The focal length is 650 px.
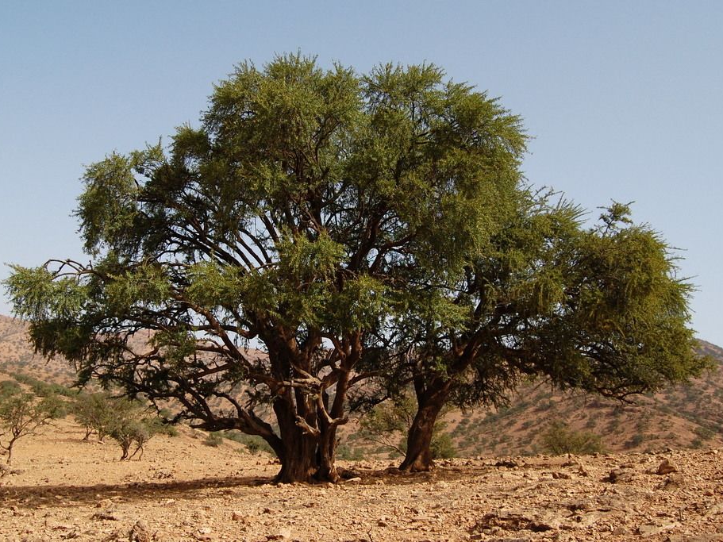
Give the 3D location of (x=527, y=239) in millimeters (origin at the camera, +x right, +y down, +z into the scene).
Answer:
(4008, -769, 15920)

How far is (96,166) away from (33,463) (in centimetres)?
1789

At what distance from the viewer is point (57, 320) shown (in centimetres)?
1386

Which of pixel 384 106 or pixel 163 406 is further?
pixel 163 406

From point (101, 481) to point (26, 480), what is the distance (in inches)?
127

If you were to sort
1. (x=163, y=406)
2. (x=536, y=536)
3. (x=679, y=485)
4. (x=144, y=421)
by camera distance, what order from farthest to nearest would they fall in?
1. (x=163, y=406)
2. (x=144, y=421)
3. (x=679, y=485)
4. (x=536, y=536)

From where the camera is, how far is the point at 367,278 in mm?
13272

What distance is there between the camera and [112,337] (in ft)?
49.3

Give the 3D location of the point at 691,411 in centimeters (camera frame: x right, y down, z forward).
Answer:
(2191, 932, 4397)

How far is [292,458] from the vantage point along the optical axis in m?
15.9

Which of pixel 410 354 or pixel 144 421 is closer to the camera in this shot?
pixel 410 354

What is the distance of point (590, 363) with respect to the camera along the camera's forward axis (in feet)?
56.7

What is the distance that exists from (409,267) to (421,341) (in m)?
1.94

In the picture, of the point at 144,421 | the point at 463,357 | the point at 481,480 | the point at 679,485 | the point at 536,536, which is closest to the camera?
the point at 536,536

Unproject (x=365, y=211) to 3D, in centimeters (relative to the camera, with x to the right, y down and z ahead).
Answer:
(9, -137, 1511)

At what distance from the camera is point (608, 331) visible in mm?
15896

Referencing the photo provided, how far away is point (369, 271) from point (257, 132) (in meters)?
4.17

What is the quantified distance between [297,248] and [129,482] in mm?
10192

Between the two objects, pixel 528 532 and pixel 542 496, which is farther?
pixel 542 496

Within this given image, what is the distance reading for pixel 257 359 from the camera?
49.8ft

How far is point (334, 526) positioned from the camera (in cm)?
871

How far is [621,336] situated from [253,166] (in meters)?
9.82

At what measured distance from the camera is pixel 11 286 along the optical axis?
12.7m
